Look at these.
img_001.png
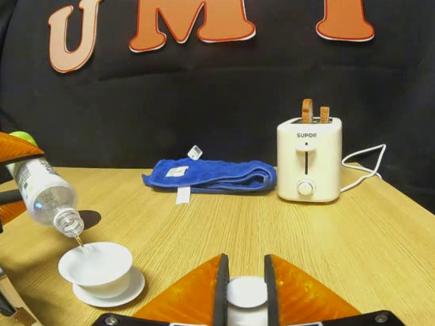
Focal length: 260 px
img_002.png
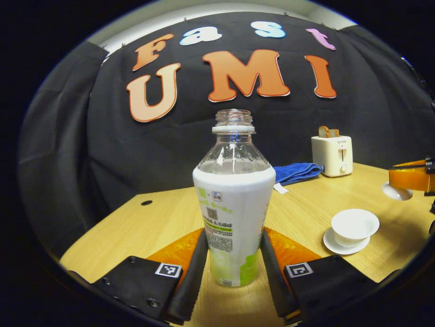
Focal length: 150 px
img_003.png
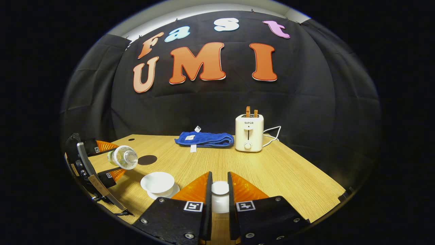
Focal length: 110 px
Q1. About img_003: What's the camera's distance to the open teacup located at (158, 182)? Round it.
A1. ~19 centimeters

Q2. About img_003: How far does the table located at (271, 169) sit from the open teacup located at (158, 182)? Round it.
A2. ~32 centimeters

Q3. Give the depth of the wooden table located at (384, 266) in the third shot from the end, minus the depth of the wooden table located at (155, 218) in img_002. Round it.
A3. -16 centimeters

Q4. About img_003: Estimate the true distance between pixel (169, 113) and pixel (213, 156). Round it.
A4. ~49 centimeters

